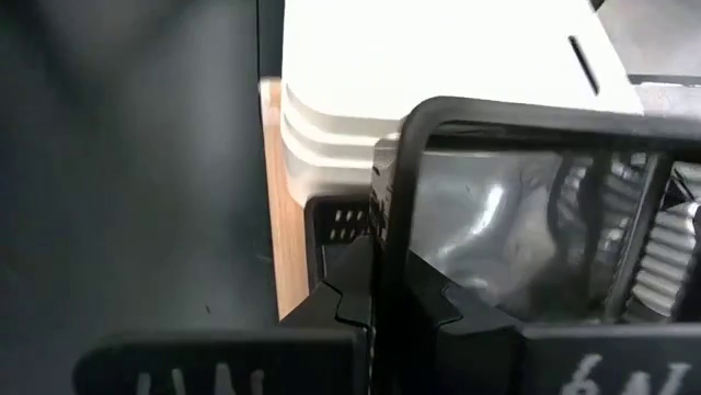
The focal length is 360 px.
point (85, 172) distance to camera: 30.1 cm
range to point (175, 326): 26.3 cm
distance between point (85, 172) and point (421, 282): 32.9 cm
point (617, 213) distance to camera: 14.6 cm
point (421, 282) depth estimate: 7.6 cm
